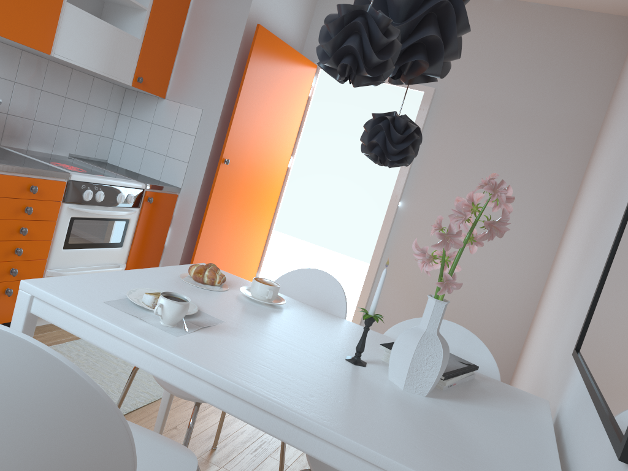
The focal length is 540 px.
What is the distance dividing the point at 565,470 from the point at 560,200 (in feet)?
9.05

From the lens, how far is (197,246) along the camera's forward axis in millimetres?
3632

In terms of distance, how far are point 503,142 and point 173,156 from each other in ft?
7.50

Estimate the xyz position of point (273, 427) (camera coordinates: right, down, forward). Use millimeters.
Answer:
(-47, 393, 1077)

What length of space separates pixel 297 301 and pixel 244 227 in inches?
86.0

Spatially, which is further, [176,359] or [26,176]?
[26,176]

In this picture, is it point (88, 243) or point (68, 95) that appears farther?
point (68, 95)

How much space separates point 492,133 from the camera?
381cm

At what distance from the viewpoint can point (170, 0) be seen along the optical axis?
349 cm

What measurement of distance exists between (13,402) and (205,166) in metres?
2.86

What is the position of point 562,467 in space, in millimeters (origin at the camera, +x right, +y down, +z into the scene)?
(631, 568, 1297)

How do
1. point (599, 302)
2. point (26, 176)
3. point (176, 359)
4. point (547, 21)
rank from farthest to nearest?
point (547, 21) > point (26, 176) > point (599, 302) > point (176, 359)

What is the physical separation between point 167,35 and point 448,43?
2.69 meters

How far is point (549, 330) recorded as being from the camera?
2.50 m

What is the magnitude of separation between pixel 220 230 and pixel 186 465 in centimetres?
258

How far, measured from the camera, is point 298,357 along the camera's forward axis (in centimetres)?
136

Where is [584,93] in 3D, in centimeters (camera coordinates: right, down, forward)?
(190, -90, 360)

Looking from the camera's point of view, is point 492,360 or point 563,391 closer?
point 563,391

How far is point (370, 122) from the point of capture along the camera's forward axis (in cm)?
154

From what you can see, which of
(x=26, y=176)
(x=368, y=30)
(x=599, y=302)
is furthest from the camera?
(x=26, y=176)

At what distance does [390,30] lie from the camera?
109 centimetres

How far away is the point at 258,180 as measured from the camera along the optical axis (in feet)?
13.2

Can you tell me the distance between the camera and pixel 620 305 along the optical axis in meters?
1.23
